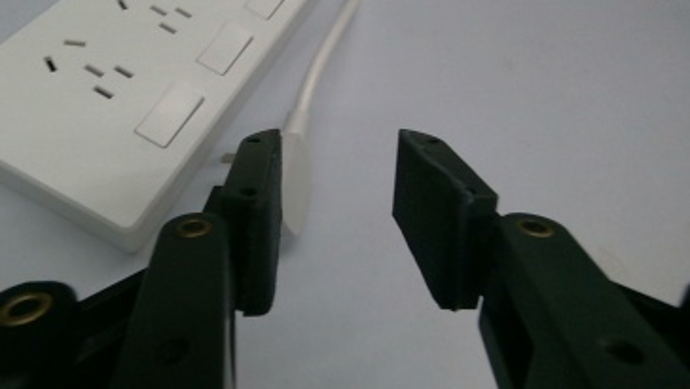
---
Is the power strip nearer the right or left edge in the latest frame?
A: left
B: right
A
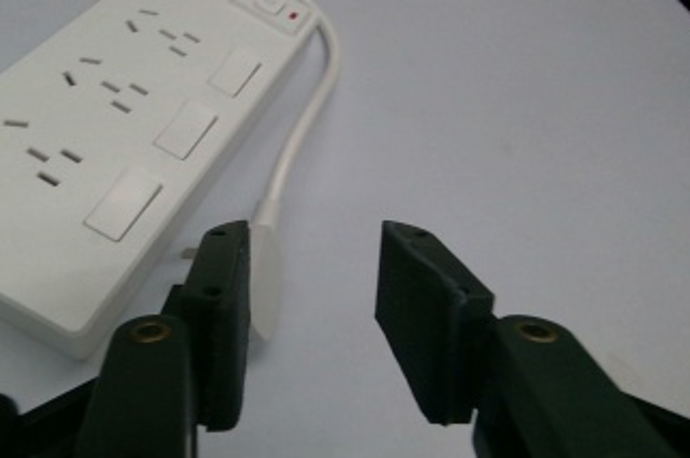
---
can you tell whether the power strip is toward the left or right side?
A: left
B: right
A
